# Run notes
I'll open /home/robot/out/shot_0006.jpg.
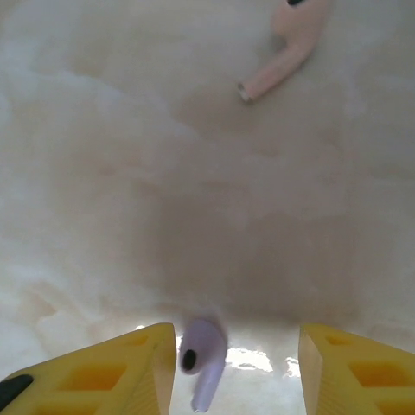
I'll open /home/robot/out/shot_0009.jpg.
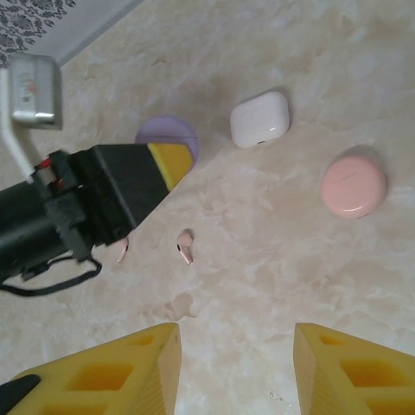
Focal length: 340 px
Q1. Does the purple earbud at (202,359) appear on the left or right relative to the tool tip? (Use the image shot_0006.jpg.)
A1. Left.

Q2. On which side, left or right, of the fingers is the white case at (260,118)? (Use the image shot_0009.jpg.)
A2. Right.

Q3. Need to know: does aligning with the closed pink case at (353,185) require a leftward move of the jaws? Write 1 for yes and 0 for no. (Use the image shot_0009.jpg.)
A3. 0

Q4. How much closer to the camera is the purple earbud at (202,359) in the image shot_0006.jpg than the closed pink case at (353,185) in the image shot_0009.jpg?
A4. 15.6 cm.

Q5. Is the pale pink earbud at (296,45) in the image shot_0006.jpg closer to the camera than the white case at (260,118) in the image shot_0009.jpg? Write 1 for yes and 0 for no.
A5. 1

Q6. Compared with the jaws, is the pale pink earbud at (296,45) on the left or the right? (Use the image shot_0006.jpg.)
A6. Right.

